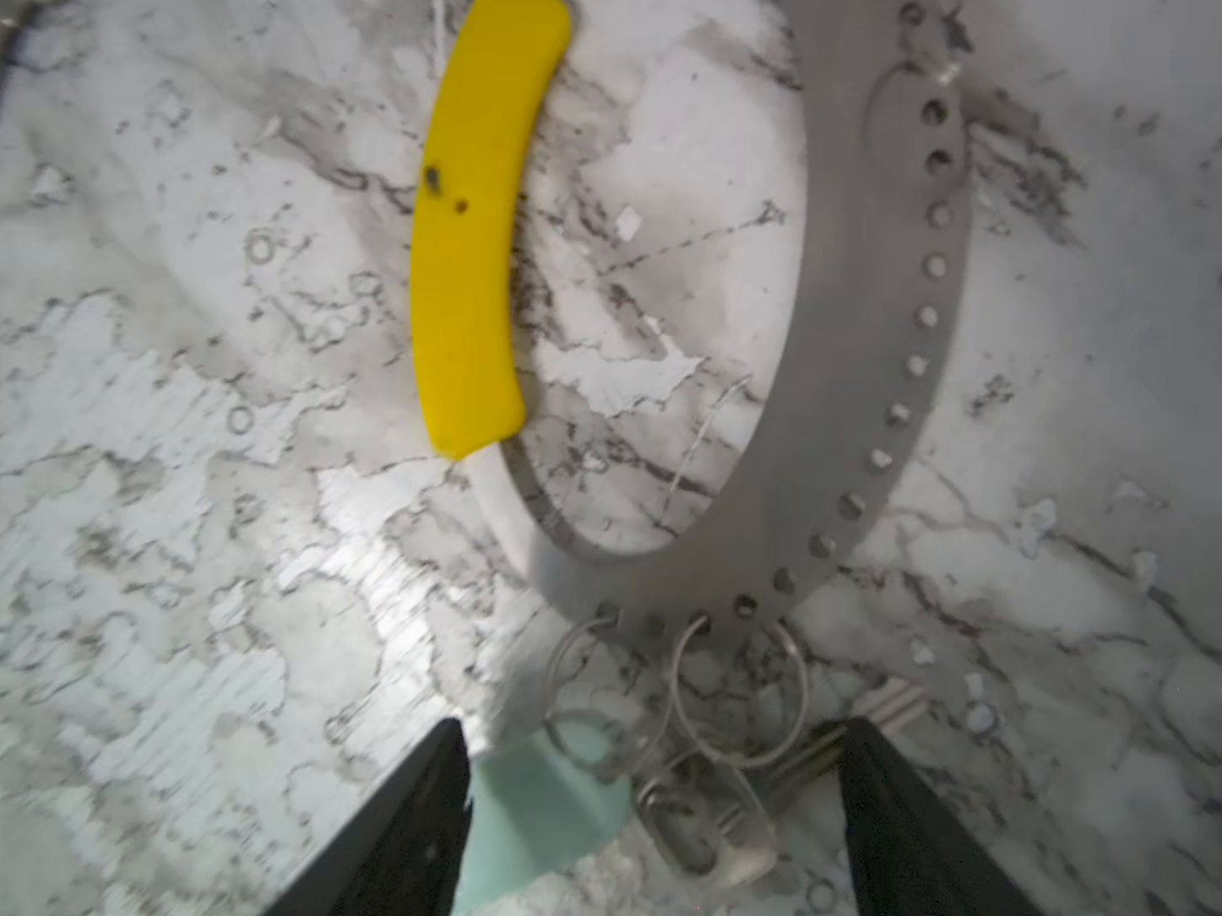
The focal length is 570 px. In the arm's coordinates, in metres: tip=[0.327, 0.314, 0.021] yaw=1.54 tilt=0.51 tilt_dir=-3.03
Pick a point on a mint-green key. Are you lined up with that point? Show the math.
Mint-green key: at (539, 805)
Where the gripper would land: (654, 733)
Offset right in the picture ≈ -0.021 m
Offset up in the picture ≈ -0.014 m
Picture right, in the arm's axes = (cos(yaw), sin(yaw)) = (cos(1.54), sin(1.54)) = (0.031, 1.000)
Picture up, in the arm's axes = (-sin(yaw), cos(yaw)) = (-1.000, 0.031)
Move = offset right * picture right + offset up * picture up = -0.021 * (0.031, 1.000) + (-0.014) * (-1.000, 0.031) = (0.013, -0.021) m
Goal = tip + move = (0.327, 0.314) + (0.013, -0.021) = (0.340, 0.293) m
Distance to move = sqrt(0.013^2 + (-0.021)^2) = 0.025 m
Lined up (within 0.02 m)? 0.025 >= 0.02, so no
